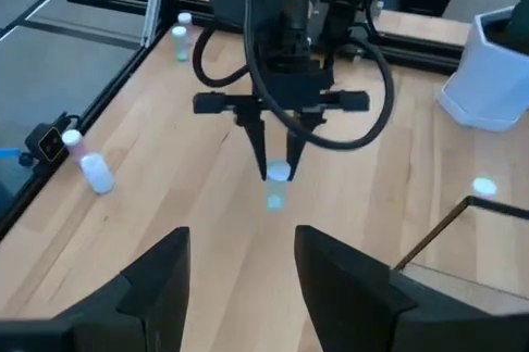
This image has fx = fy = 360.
Operator question: is the round cap @ (278, 166) to the gripper's left in this view? Answer yes or no.
no
does the tool need to go right to center on the bottle @ (99, 176)
Answer yes or no.
no
60 cm forward along the gripper axis — would that still leave it short of the bottle @ (99, 176)? Answer yes or no.
no
